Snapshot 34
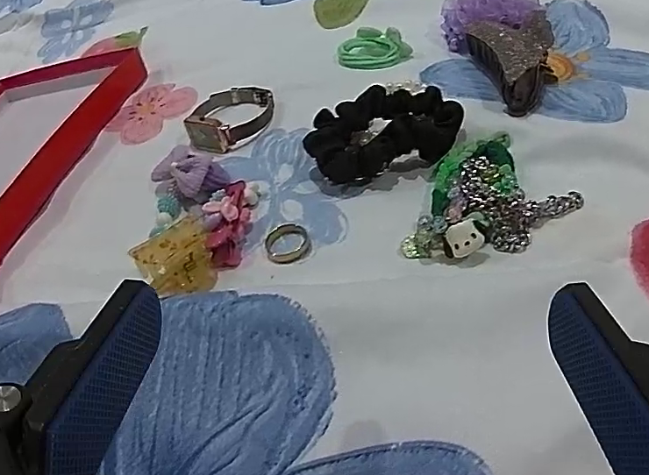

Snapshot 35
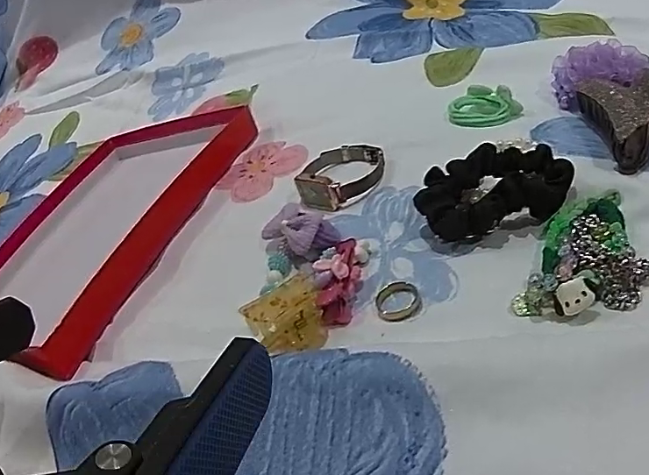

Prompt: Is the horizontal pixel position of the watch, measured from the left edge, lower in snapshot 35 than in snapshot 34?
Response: No

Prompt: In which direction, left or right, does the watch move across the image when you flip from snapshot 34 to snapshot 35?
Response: Right

